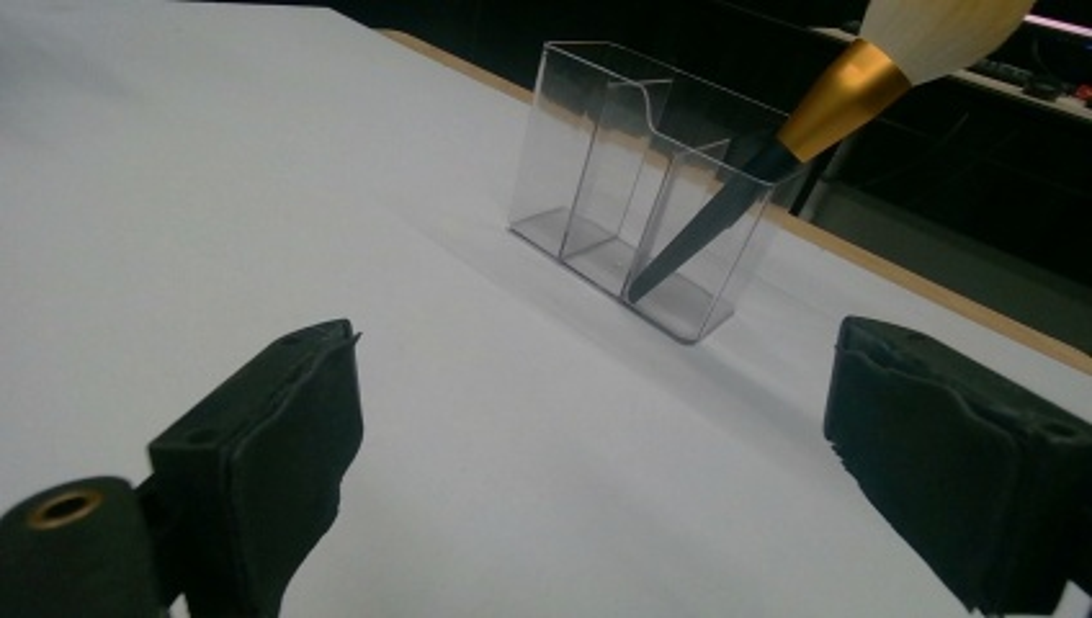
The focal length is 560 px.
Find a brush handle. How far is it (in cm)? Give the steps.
Position in the image: (771, 163)
Edge pixels: (628, 298), (786, 151)
Size in pixels = sqrt((786 - 628)^2 + (298 - 151)^2) = 216 px
Actual size ≈ 9.6 cm
Depth = focal length * actual size / size in pixels = 560 * 9.6 / 216 = 24.9 cm
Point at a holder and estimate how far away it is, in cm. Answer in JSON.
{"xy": [642, 135], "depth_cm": 24.3}
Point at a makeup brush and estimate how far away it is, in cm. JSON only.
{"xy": [925, 37], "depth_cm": 19.6}
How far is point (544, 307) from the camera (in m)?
0.268
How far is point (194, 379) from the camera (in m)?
0.187
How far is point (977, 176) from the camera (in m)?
1.382
